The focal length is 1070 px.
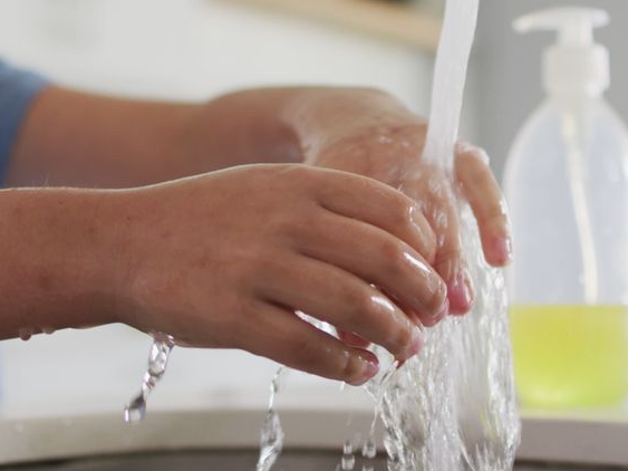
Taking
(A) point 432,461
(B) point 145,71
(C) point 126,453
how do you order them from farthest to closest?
(B) point 145,71 > (C) point 126,453 > (A) point 432,461

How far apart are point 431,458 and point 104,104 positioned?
0.55 meters

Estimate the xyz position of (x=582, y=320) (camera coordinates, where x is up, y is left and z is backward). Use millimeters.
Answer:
(-58, -183, -724)

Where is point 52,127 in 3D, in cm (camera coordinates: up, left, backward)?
(10, 24, -102)

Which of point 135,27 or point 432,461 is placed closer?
point 432,461

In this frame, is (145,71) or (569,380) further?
(145,71)

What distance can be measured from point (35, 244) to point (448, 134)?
231 millimetres

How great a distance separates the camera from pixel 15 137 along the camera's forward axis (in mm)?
1031

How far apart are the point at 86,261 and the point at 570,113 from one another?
18.5 inches

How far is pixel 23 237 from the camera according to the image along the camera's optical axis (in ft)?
1.45

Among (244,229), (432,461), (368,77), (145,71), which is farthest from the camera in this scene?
(368,77)

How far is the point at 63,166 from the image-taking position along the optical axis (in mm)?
1022

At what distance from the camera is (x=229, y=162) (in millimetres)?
882

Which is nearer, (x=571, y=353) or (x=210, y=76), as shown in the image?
(x=571, y=353)

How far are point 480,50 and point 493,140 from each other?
0.34m

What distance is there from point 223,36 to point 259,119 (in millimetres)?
2154

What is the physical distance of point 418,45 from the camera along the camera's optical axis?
3.46 meters

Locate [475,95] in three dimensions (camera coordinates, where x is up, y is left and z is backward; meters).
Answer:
(0.49, -0.57, -3.75)

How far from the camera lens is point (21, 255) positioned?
441 millimetres

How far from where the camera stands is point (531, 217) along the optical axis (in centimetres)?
83

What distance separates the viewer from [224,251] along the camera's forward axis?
41 centimetres

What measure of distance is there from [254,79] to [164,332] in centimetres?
262

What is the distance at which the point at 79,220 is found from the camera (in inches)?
17.1
